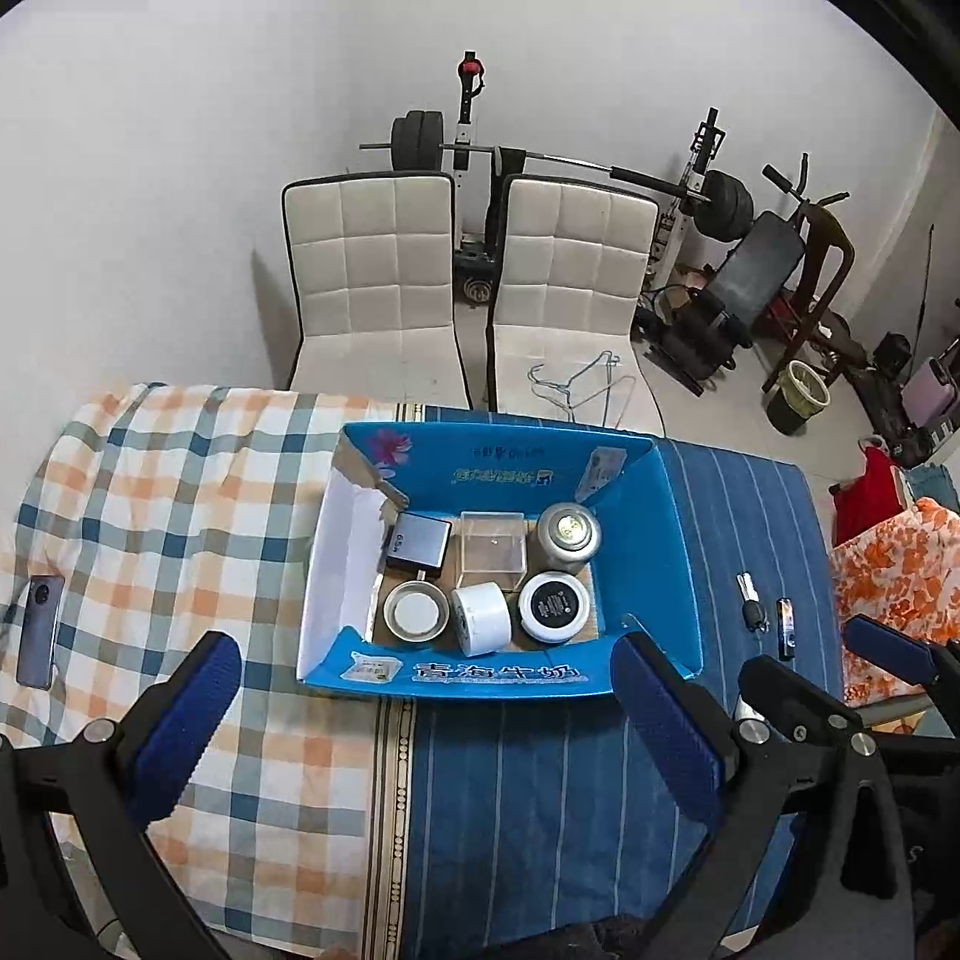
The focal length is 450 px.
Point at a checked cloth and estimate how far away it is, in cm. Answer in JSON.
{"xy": [162, 518], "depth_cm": 50.4}
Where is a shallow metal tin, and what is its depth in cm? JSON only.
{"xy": [417, 610], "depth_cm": 43.6}
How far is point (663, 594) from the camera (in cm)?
38.3
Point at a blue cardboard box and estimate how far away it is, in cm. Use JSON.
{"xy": [679, 547], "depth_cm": 37.9}
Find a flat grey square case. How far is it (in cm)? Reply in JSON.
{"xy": [419, 541], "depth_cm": 46.6}
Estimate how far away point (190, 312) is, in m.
0.819
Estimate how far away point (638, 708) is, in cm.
9.6
